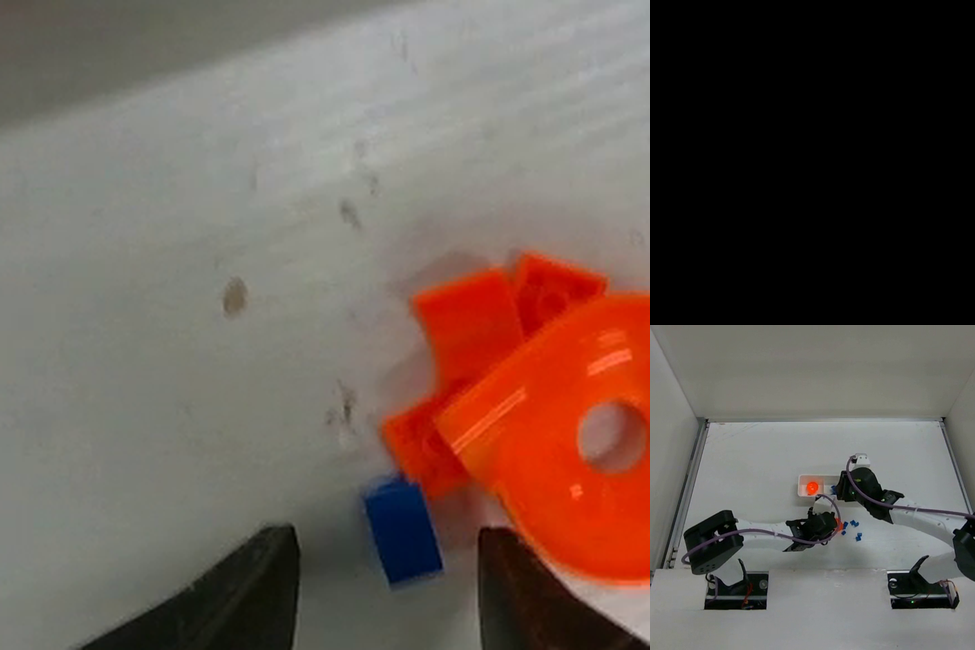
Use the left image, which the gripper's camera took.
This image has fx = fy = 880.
- Give me the width of the tiny dark-blue bricks at 407,535, please.
- 0.010 m
- Let me know the length of the tiny dark-blue bricks at 407,535.
- 0.017 m
- Looking at this photo, what's the depth of the tiny dark-blue bricks at 407,535?
- 0.142 m
